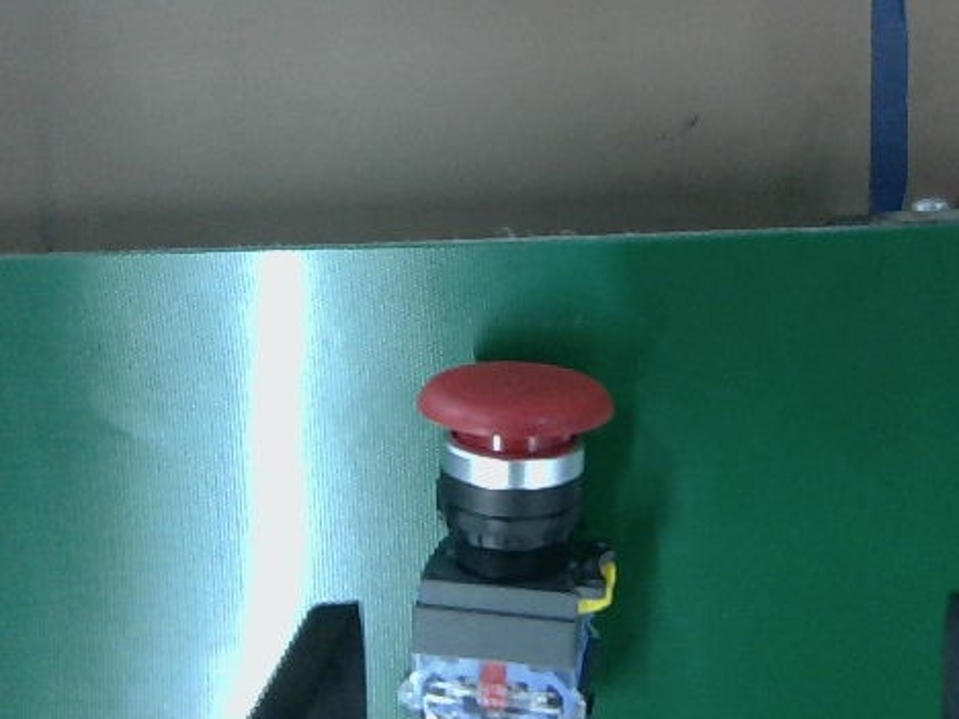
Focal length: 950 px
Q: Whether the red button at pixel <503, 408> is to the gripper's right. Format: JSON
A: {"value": false}
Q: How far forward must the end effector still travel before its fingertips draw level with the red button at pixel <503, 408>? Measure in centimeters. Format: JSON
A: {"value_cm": 3.2}
